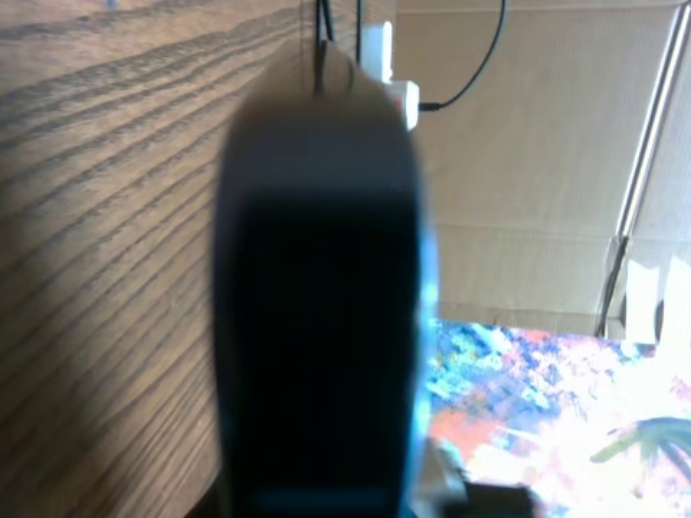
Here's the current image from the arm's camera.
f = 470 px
[request] distance from camera to the spot at pixel 599,419 (inches)?
[reply] 42.1 in
[request] What distance is the spot at pixel 449,266 from the camera at (inches)?
[reply] 38.3 in
[request] Tell me the distance from the viewpoint to the spot at pixel 602,230. (Unit: inches)
[reply] 35.3 in
[request] Please verify whether the lens is less than 3 in from the spot at pixel 150,399.
[reply] nope
[request] How far is the spot at pixel 462,121 away from the spot at pixel 16,241 (inches)?
[reply] 33.8 in
[request] What's the range from the camera to the spot at pixel 462,121 (inches)?
[reply] 34.0 in
[request] How far off is the spot at pixel 16,241 from whoever took this picture (inches)?
[reply] 3.5 in
[request] The spot at pixel 616,239 to the spot at pixel 449,266, how far (inches)?
[reply] 11.9 in
